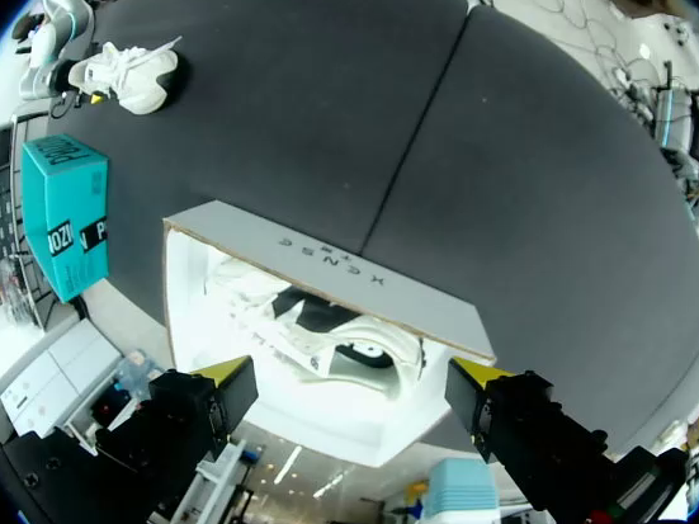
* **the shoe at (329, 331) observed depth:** 26.2cm.
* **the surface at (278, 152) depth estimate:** 29.2cm.
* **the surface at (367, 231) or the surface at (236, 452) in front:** The surface at (367, 231).
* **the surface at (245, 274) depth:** 30.2cm.
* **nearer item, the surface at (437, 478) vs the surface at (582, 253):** The surface at (582, 253).
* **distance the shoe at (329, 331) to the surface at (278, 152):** 21.1cm.
